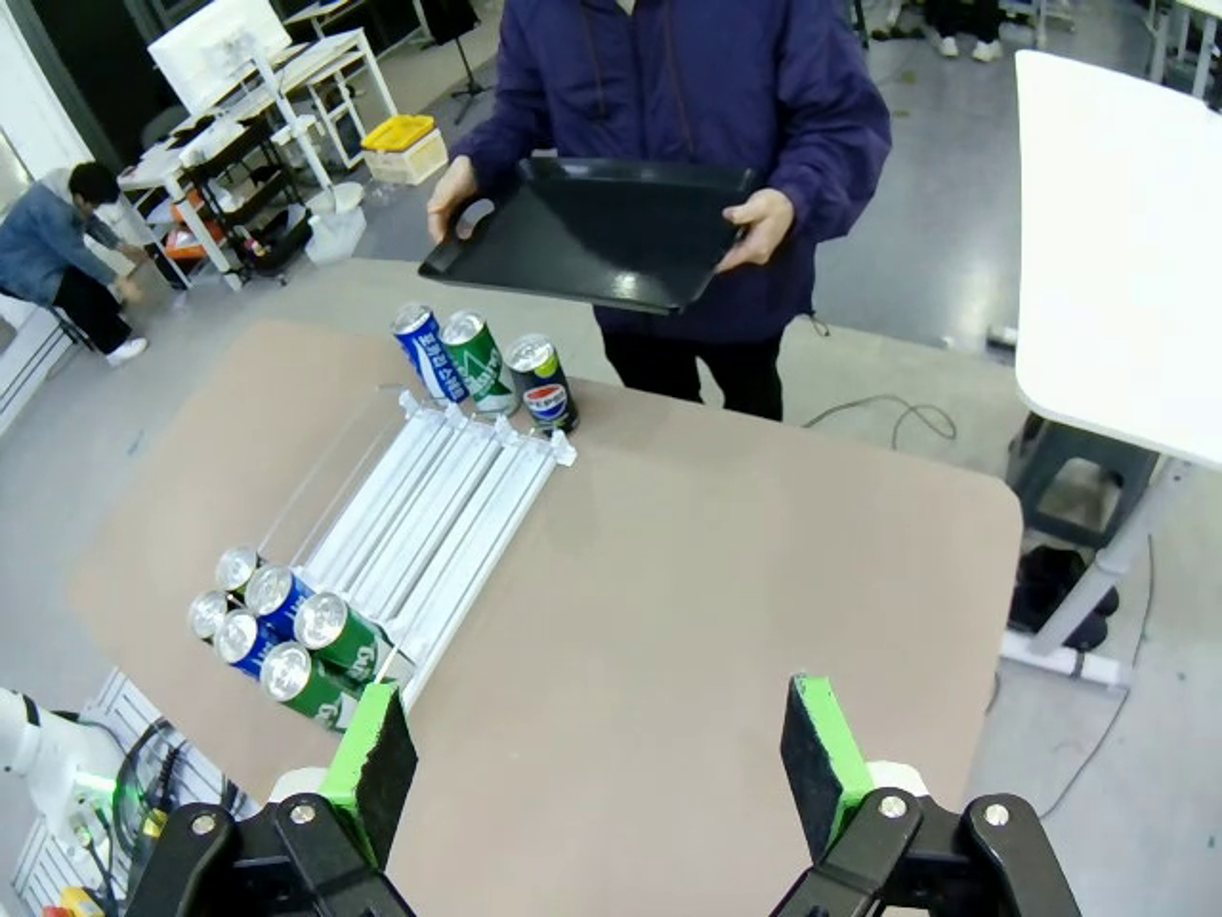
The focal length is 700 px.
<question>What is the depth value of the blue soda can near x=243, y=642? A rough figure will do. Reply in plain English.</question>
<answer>I'd estimate 53 cm.</answer>
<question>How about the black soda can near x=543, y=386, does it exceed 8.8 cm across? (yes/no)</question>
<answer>no</answer>
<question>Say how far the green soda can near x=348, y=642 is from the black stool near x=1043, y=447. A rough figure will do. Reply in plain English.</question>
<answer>Somewhere around 132 cm.</answer>
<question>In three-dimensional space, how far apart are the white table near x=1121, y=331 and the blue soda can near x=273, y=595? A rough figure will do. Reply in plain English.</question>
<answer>Approximately 99 cm.</answer>
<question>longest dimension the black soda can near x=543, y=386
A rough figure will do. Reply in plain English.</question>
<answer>It's 11 cm long.</answer>
